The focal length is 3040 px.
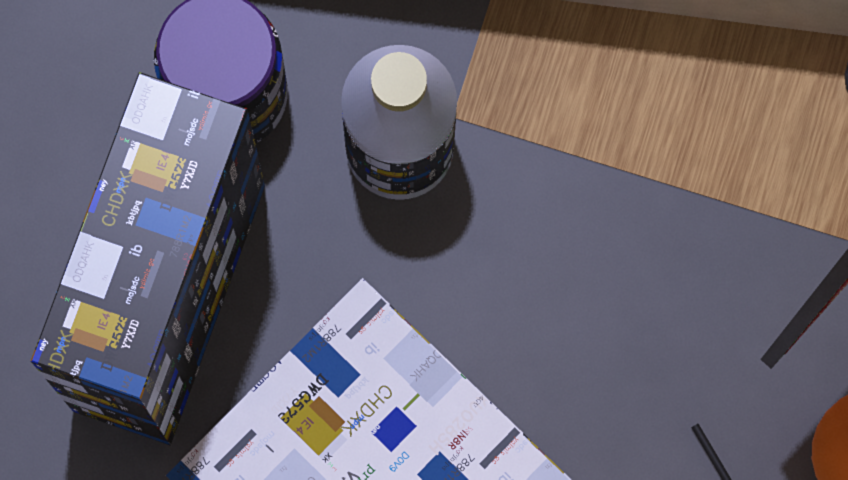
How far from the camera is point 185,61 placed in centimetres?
170.5

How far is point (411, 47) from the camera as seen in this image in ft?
5.563

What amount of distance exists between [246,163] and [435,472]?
213mm

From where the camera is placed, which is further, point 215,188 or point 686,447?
point 686,447

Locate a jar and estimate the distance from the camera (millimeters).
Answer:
[225,57], 1706 millimeters

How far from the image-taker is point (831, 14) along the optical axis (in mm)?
1780

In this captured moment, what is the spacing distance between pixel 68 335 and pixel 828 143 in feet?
1.625

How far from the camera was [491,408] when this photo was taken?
1.747 m

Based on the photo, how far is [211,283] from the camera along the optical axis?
170.5cm

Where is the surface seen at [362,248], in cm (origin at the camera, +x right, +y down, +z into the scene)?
(-3.6, 0.5, 179.8)

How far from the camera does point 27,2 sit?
1.824 m

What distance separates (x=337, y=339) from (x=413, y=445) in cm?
7.5

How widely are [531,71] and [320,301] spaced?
0.187 metres

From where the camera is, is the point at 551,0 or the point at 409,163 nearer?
the point at 409,163

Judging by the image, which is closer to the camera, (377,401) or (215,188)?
(215,188)

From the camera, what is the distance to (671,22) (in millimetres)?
1823

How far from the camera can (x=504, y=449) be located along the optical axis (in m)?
1.743

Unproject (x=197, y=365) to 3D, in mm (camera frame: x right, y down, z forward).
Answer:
(-132, 73, 1771)
